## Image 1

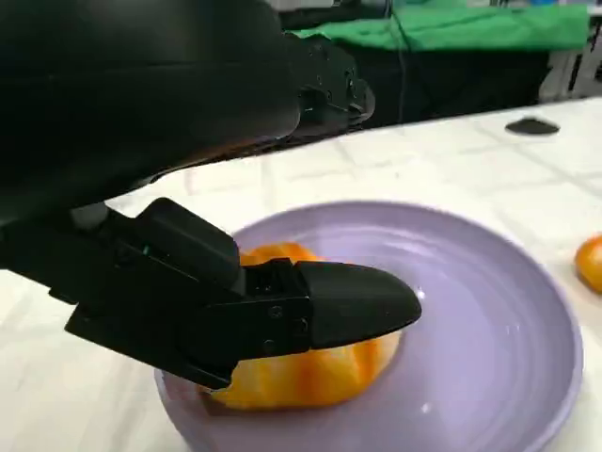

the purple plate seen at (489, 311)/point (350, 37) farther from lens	point (350, 37)
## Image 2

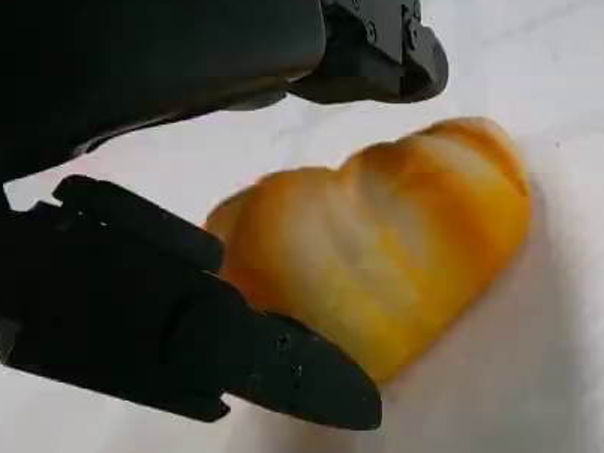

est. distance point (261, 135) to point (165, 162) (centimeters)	8.8
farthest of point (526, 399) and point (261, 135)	point (261, 135)
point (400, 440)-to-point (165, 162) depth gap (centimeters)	26.0
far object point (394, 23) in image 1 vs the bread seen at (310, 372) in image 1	point (394, 23) in image 1
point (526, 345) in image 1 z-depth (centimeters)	17.8
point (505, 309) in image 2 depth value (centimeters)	15.5
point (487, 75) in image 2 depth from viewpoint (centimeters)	25.6
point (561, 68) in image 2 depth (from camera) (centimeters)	22.7
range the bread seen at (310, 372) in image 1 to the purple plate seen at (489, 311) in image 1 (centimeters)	11.2
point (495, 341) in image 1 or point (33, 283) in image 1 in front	point (495, 341) in image 1
